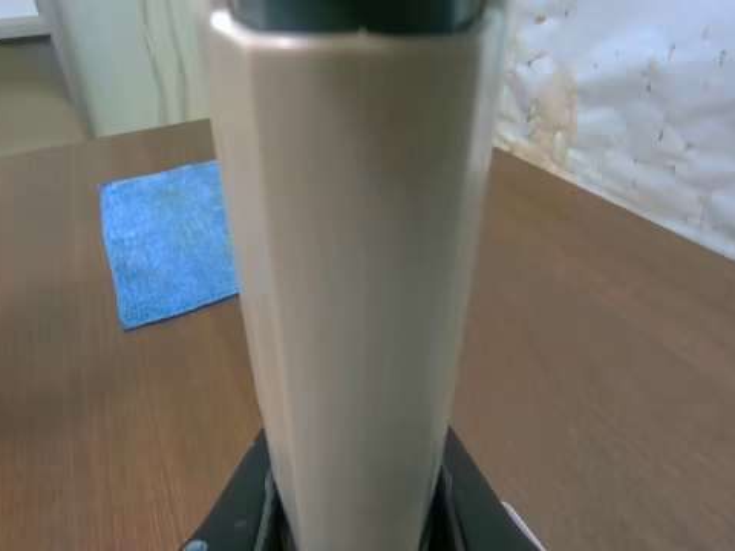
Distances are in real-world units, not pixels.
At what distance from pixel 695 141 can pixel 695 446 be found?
29.0 cm

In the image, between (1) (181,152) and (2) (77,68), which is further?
(2) (77,68)

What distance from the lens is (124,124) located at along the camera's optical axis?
1.31 meters

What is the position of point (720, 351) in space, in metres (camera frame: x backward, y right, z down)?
(-0.356, 0.247, 0.053)

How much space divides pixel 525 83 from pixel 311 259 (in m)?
0.64

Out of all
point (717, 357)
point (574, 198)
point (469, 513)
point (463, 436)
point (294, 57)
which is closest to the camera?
point (294, 57)

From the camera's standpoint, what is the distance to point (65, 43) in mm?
1149

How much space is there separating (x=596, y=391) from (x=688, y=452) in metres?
0.06

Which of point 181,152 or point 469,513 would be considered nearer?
point 469,513

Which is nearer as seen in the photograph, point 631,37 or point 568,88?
point 631,37

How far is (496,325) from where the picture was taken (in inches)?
15.12

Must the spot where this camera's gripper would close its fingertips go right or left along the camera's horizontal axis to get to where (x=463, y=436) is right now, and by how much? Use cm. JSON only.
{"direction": "right", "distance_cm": 6.0}

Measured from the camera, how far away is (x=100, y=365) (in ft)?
1.17

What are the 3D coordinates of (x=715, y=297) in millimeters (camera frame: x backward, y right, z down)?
(-405, 277, 18)

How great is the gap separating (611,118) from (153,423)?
508 mm

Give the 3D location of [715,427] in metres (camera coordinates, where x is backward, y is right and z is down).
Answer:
(-0.304, 0.209, 0.091)

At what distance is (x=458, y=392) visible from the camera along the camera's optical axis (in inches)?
13.04

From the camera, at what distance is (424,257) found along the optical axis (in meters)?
0.05

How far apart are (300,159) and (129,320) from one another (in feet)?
1.30

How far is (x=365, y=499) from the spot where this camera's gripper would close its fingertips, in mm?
34

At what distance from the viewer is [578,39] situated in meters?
0.53

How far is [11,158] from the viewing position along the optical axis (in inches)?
27.24

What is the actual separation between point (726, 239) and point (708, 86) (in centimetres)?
13.4

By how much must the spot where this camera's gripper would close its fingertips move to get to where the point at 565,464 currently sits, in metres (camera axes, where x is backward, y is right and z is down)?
(-0.187, 0.115, 0.076)

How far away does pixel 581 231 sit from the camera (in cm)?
49.2

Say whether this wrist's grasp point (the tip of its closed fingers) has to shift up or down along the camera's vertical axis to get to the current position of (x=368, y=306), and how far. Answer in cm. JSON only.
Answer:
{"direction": "up", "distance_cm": 2.8}

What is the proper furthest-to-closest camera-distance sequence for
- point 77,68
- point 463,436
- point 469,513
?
1. point 77,68
2. point 463,436
3. point 469,513
